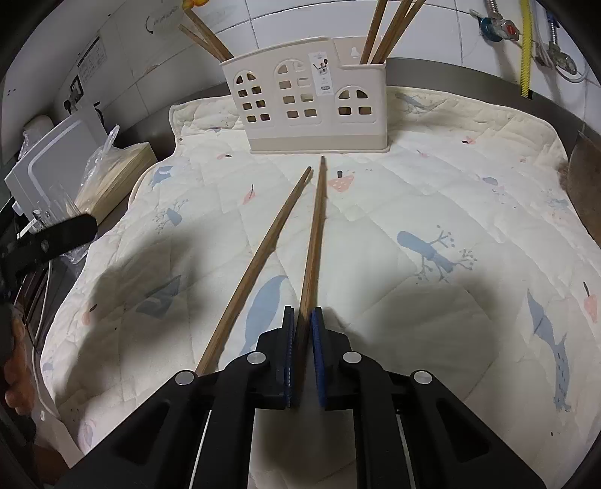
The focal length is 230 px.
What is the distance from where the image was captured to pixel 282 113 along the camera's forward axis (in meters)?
0.238

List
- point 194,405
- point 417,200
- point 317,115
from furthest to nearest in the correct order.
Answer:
point 317,115, point 417,200, point 194,405

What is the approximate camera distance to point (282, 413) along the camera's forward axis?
0.095 metres

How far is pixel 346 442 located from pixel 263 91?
0.319m

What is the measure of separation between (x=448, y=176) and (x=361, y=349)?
0.194 metres

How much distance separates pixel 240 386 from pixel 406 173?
226 millimetres

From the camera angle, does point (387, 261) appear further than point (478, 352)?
Yes

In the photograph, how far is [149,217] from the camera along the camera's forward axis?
0.830 feet

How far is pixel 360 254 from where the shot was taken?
15.1 cm

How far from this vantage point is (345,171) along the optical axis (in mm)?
223

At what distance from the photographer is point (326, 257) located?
0.510 ft

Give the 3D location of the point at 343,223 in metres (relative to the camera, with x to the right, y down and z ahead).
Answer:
(0.033, -0.025, 0.174)

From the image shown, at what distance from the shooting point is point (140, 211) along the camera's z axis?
0.271m

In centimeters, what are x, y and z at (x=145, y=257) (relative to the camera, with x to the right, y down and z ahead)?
(-16.0, 0.2, 20.1)

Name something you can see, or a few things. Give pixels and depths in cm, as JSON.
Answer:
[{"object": "cream quilted cloth", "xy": [432, 196], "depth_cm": 17.7}, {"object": "cream house-shaped utensil holder", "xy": [308, 105], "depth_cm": 22.1}]

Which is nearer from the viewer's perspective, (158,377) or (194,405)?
(194,405)

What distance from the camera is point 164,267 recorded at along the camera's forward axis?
18.5 cm

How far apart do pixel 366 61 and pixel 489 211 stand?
18.8 cm
